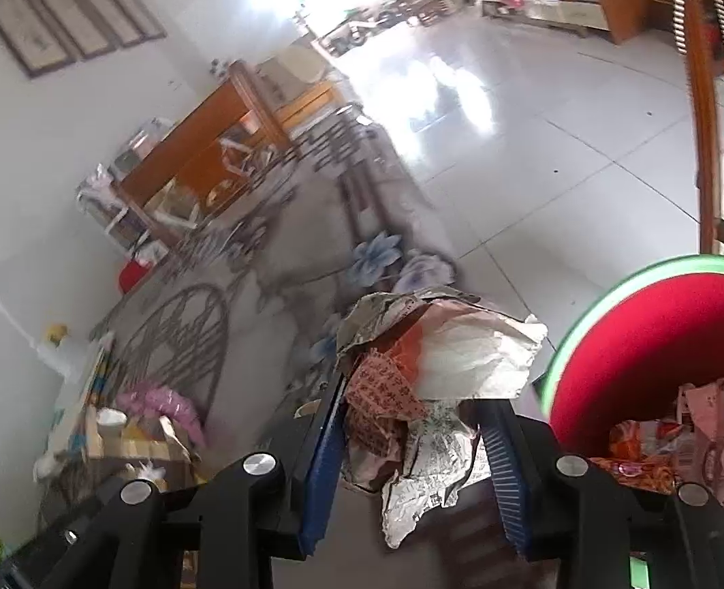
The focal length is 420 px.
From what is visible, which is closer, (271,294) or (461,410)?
(461,410)

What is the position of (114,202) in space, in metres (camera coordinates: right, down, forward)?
(-0.817, -0.287, 1.176)

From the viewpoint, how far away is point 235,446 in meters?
0.34

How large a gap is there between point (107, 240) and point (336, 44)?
4362mm

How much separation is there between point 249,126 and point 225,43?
3.09 meters

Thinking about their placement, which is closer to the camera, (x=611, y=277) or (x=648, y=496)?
(x=648, y=496)

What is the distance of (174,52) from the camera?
8.490ft

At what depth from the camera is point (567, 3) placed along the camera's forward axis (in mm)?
1866

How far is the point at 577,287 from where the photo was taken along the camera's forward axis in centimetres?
108.1

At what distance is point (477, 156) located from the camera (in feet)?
5.86

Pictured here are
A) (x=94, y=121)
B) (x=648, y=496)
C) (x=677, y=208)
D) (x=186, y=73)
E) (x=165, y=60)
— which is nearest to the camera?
(x=648, y=496)

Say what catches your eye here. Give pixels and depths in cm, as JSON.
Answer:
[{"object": "red bin", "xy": [698, 343], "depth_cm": 28.9}]

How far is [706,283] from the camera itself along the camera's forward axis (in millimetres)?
249

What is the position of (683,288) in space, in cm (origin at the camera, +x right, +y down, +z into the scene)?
(25.6, -0.4, 26.4)

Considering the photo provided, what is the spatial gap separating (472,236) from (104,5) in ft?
8.69

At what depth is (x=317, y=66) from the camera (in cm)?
310.6

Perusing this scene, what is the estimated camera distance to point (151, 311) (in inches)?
27.83

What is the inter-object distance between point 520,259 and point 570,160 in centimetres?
51.5
